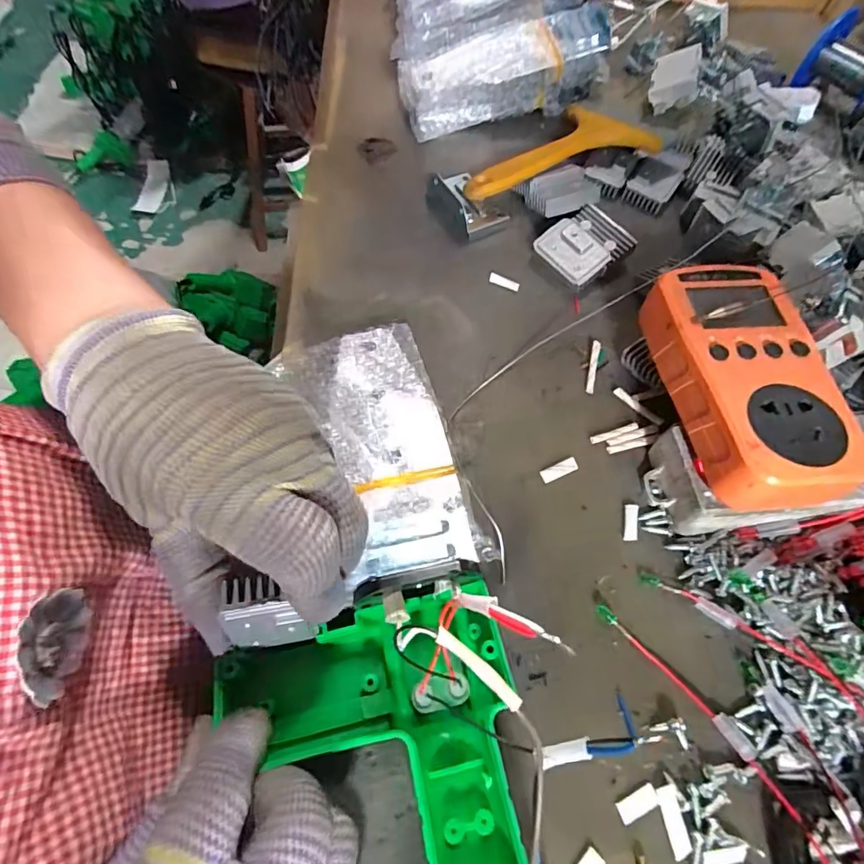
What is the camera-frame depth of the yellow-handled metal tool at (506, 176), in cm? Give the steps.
Edge pixels: (439, 224), (643, 127)
True span parallel to the image plane ~ 17.0 cm
Span in pixels = sqrt((643 - 439)**2 + (224 - 127)**2) = 226 px
Focal length ~ 490 px
Depth = focal length * true span / span in pixels = 490 * 17.0 / 226 = 36.9 cm
